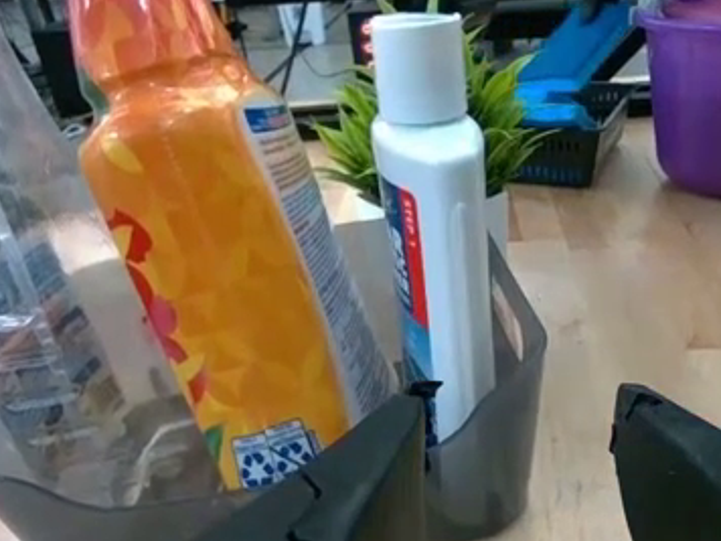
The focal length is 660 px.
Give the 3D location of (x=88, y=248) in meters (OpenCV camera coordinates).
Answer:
(-0.086, -0.007, 0.226)

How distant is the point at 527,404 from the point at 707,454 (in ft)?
0.496

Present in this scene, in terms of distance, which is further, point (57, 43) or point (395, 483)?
point (57, 43)

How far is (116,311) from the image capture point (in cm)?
23.9

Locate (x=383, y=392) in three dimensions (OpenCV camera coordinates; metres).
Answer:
(0.010, 0.048, 0.256)

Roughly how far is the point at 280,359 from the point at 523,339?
0.088 meters

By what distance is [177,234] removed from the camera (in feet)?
0.682

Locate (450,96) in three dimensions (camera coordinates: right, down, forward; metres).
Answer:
(0.026, -0.050, 0.189)

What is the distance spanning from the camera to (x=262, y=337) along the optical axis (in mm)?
217

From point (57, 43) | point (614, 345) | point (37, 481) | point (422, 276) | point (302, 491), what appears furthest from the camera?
point (57, 43)

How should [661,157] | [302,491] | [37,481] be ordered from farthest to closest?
[661,157] → [37,481] → [302,491]

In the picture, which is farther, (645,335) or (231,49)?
(645,335)

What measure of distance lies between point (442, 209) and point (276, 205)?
5.7 cm

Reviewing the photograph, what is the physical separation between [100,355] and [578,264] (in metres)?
0.293

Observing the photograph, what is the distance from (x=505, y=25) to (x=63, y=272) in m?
1.013

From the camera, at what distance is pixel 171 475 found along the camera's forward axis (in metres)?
0.293

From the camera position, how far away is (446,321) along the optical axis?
20.2cm

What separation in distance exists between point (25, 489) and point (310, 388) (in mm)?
86

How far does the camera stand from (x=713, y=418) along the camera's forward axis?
0.905 feet

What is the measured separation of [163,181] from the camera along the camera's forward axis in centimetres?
20.2

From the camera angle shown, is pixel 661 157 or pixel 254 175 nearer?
pixel 254 175

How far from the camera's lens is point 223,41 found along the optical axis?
0.227 meters

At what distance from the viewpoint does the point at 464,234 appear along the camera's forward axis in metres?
0.187
